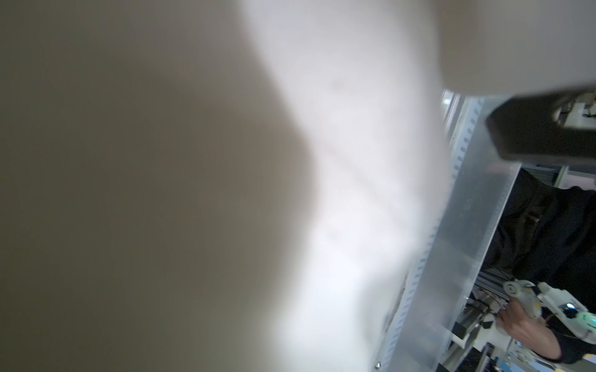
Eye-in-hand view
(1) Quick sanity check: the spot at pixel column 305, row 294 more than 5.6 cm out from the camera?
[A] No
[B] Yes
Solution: B
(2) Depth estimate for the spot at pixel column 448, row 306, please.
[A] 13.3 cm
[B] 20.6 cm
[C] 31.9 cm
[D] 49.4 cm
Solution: D
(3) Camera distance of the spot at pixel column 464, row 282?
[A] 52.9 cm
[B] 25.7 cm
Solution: A
